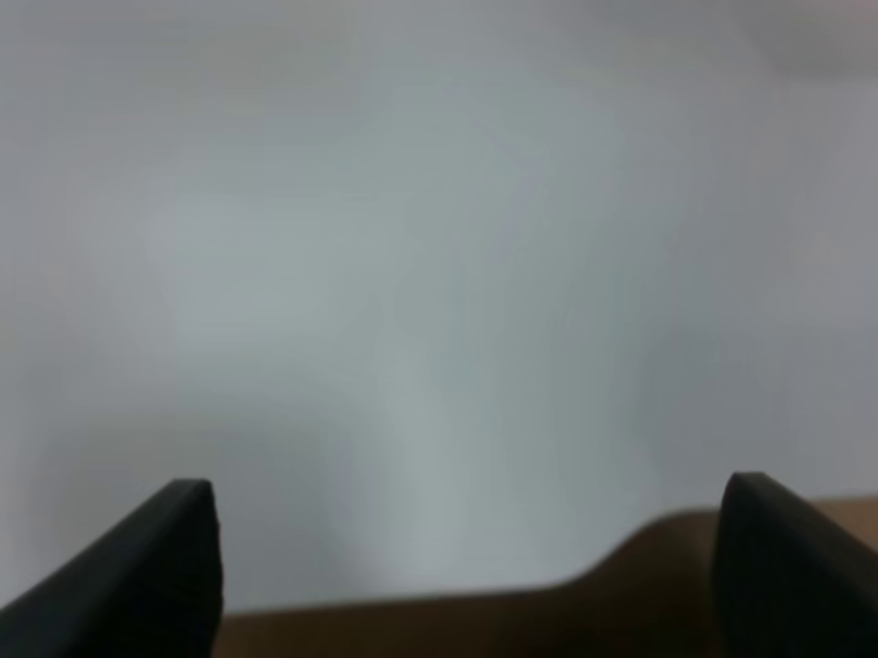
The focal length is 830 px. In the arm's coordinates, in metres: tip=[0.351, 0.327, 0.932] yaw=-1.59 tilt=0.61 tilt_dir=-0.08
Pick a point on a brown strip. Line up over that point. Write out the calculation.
Brown strip: at (549, 618)
Spot straight below the gripper: (430, 518)
Gap right in the picture ≈ 0.046 m
Gap up in the picture ≈ -0.039 m
Picture right, in the arm's axes = (cos(yaw), sin(yaw)) = (cos(-1.59), sin(-1.59)) = (-0.019, -1.000)
Picture up, in the arm's axes = (-sin(yaw), cos(yaw)) = (1.000, -0.019)
Move = gap right × picture right + gap up × picture up = 0.046 × (-0.019, -1.000) + (-0.039) × (1.000, -0.019) = (-0.040, -0.045) m
New position = tip + move = (0.351, 0.327) + (-0.040, -0.045) = (0.311, 0.282) m
Distance to move = √((-0.040)² + (-0.045)²) = 0.060 m
Already lined up (within 0.02 m)? 0.060 ≥ 0.02, so no
